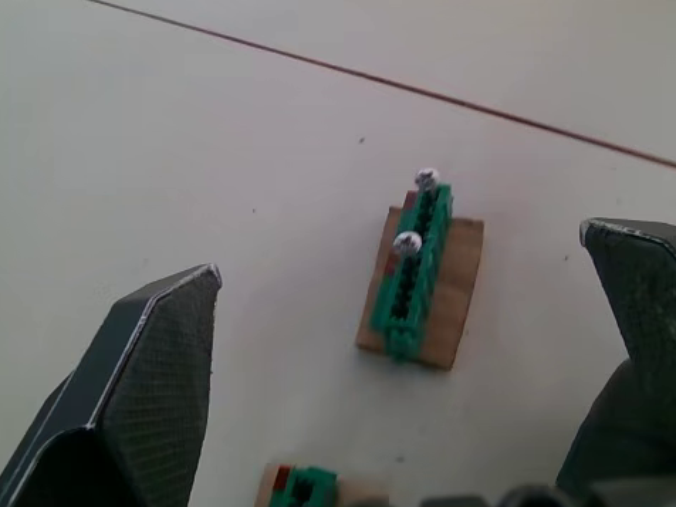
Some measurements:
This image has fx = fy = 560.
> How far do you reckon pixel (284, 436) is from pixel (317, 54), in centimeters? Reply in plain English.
Somewhere around 13.6 cm.
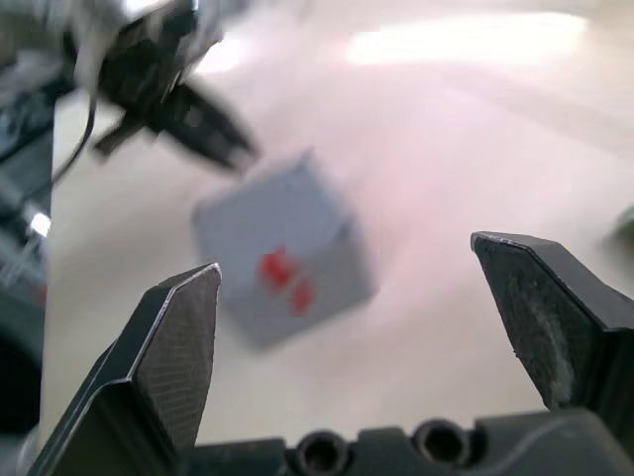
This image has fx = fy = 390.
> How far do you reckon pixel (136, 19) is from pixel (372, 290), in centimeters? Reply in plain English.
Somewhere around 19.0 cm.
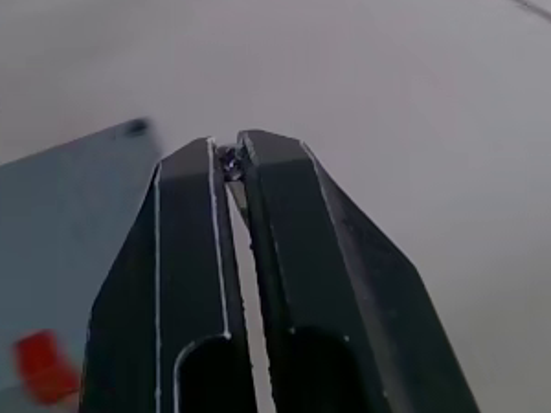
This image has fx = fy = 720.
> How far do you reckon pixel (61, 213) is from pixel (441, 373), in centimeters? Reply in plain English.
Somewhere around 11.0 cm.
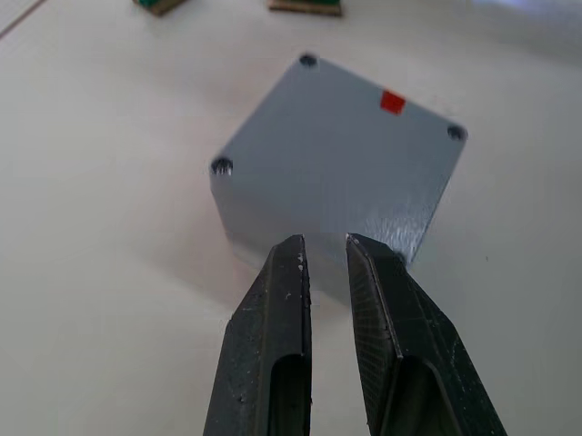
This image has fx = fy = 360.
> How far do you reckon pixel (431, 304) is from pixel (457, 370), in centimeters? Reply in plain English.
Somewhere around 1.3 cm.
